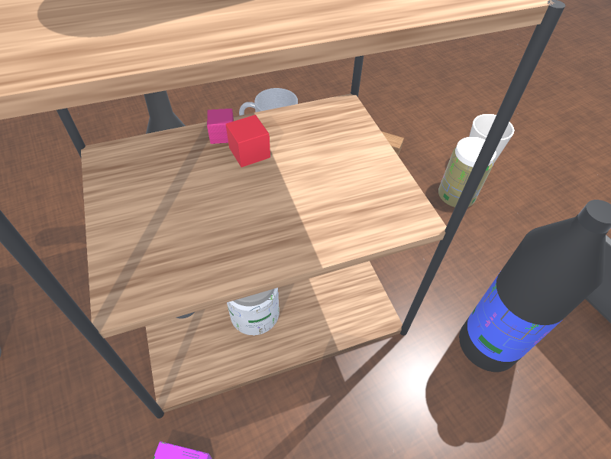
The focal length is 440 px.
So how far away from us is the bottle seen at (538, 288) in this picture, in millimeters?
The bottle seen at (538, 288) sits about 476 millimeters away.
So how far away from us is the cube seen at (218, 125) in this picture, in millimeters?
The cube seen at (218, 125) sits about 529 millimeters away.
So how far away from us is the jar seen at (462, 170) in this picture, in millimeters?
The jar seen at (462, 170) sits about 760 millimeters away.
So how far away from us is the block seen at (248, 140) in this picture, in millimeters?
The block seen at (248, 140) sits about 501 millimeters away.
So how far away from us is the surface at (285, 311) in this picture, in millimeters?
The surface at (285, 311) sits about 679 millimeters away.
